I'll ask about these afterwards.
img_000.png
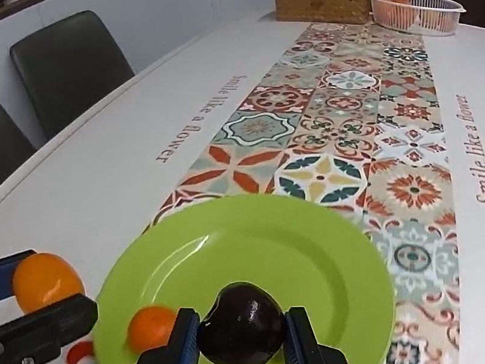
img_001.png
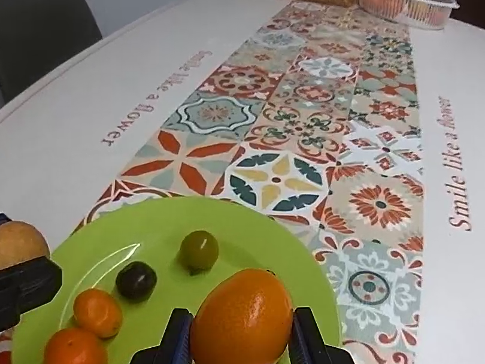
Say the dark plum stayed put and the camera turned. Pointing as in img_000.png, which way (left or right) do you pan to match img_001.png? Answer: Right.
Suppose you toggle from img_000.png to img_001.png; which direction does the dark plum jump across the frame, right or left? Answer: Left.
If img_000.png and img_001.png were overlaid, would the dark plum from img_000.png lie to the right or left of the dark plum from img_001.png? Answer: Right.
